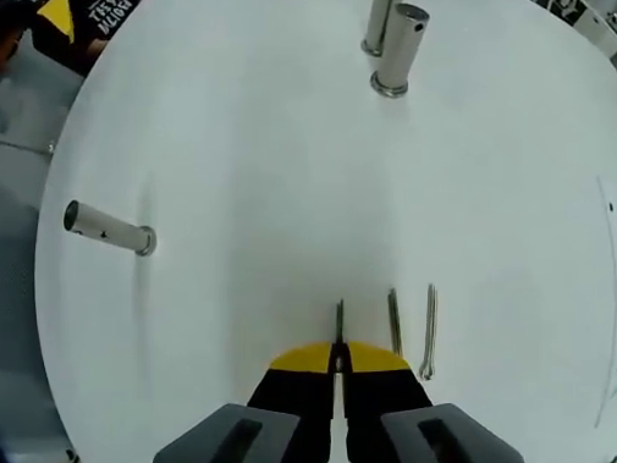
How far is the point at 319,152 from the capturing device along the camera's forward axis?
0.471 feet

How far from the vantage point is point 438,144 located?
0.465ft

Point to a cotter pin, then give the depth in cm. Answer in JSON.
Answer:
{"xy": [337, 319], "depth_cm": 12.4}

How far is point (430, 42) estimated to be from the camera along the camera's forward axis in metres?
0.165

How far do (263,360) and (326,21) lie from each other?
0.851 feet

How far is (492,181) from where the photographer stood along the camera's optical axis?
135 mm

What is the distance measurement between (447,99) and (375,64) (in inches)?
2.32

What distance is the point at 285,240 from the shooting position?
134 millimetres

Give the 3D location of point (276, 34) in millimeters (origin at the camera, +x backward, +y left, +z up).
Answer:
(-171, 30, 164)

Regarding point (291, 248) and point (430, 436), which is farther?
point (291, 248)

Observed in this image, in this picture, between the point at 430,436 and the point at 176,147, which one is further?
the point at 176,147

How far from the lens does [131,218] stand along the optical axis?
0.142 metres

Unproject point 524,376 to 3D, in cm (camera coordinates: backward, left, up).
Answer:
(-10.6, -14.1, -9.9)

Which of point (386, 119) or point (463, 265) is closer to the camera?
point (463, 265)

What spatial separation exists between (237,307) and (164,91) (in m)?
0.177

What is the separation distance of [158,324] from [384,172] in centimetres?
15.8

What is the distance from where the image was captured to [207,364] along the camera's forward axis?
122mm

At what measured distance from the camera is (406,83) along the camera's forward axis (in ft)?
0.484
